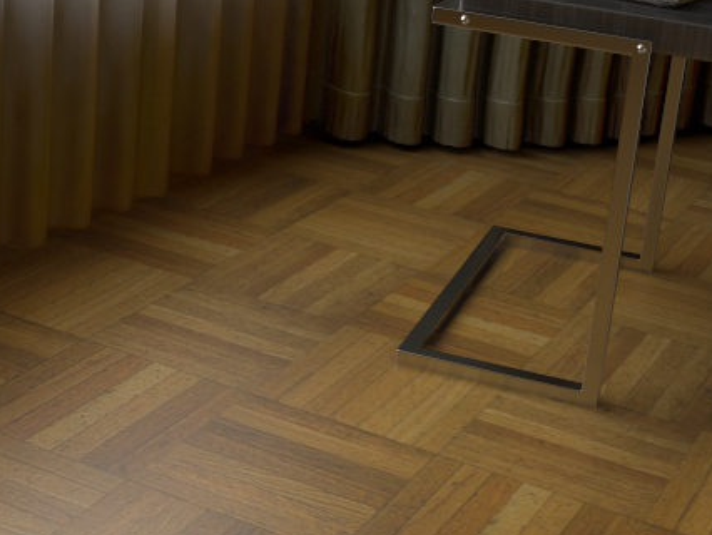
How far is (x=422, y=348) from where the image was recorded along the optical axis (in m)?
2.02

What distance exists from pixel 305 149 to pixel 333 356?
908 millimetres

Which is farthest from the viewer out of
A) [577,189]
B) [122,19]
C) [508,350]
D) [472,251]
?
[577,189]

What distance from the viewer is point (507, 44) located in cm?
283

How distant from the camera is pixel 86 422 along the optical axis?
5.88 ft

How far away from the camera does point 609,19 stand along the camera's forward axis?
1787 mm

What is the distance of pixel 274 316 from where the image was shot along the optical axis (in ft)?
6.95

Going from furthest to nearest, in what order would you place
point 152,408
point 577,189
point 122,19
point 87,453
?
point 577,189
point 122,19
point 152,408
point 87,453

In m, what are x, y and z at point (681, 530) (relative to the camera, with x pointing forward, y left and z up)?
(1.68, -0.37, -0.29)

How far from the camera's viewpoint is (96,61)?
2173 mm

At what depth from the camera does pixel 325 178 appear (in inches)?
107

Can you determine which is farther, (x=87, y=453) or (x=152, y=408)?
(x=152, y=408)

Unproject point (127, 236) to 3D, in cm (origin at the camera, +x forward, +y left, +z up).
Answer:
(236, 36, 5)

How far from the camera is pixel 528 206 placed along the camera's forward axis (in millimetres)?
2659

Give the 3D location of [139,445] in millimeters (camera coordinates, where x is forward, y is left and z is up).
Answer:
(1753, 251, -205)

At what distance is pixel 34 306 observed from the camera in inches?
81.9

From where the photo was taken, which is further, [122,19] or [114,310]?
[122,19]

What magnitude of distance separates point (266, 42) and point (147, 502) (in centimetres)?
120

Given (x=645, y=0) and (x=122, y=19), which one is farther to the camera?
(x=122, y=19)

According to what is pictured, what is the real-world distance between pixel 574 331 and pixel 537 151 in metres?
0.88

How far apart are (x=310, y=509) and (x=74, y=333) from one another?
52 cm

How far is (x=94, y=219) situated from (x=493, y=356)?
0.74 m

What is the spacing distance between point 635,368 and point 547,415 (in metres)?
0.21
